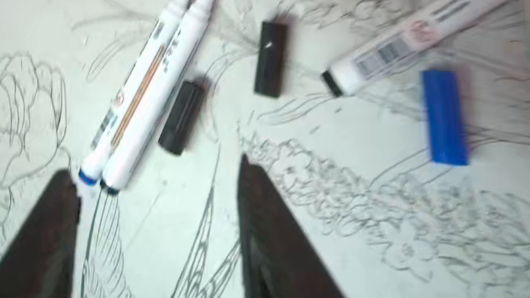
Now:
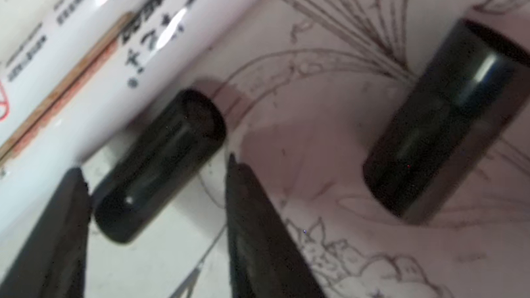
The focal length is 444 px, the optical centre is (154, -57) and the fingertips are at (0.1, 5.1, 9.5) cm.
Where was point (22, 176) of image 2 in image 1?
[129, 138]
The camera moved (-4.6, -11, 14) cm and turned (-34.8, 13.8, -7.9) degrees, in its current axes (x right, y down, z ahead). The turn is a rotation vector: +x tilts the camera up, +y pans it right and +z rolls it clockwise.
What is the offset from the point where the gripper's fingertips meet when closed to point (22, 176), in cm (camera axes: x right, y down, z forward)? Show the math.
Match in image 1: (129, 138)
Lens distortion: small
With the camera's turn undone = (129, 138) rotated by (34.8, -13.8, 7.9) degrees = (13, -155)
Disparity in y = -155 - 176 = -331 px
Pixels from centre = -155 - (-57) = -98 px
Depth = (focal length · move down - pixels from centre · move ahead) / disparity = (444 · (-11) - (-98) · 14) / (-331) = (-4884 - (-1372)) / (-331) = -3512 / (-331) = 10.6 cm
Right of the camera ≈ -3.2 cm
Down from the camera ≈ 5.2 cm
From the fingertips = (right, down, depth) - fingertips = (-3.2, 5.2, 10.6) - (0.1, 5.1, 9.5) = (-3.3, 0.1, 1.1) cm
Between the fingers? maybe
